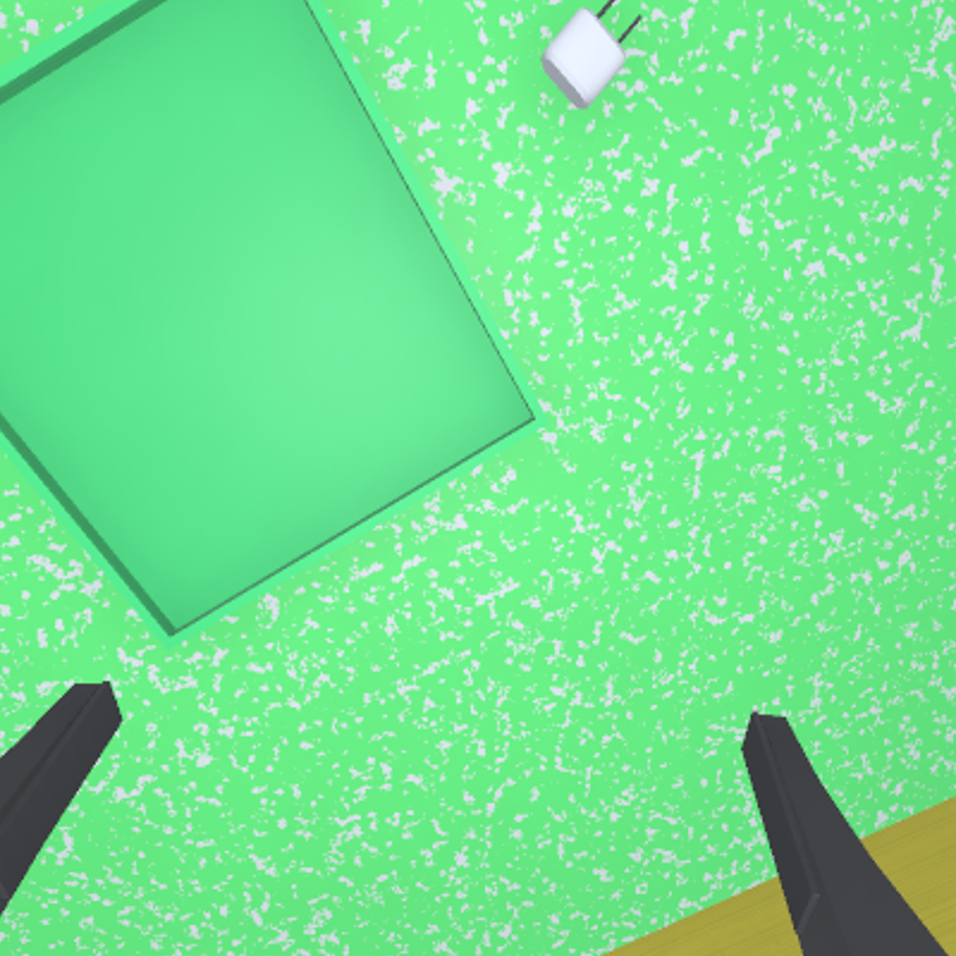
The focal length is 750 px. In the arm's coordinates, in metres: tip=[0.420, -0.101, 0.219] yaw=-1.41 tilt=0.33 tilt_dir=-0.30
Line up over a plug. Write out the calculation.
Plug: pixel (584, 56)
Spot straight below the gripper: (413, 440)
Offset right in the picture: about 0.069 m
Offset up in the picture: about 0.163 m
Picture right, in the arm's axes = (cos(yaw), sin(yaw)) = (cos(-1.41), sin(-1.41)) = (0.160, -0.987)
Picture up, in the arm's axes = (-sin(yaw), cos(yaw)) = (0.987, 0.160)
Move = offset right * picture right + offset up * picture up = 0.069 * (0.160, -0.987) + 0.163 * (0.987, 0.160) = (0.172, -0.042) m
New position = tip + move = (0.420, -0.101) + (0.172, -0.042) = (0.592, -0.143) m
Distance to move = sqrt(0.172^2 + (-0.042)^2) = 0.177 m
Lined up before the move (within 0.02 m)? 0.177 >= 0.02, so no
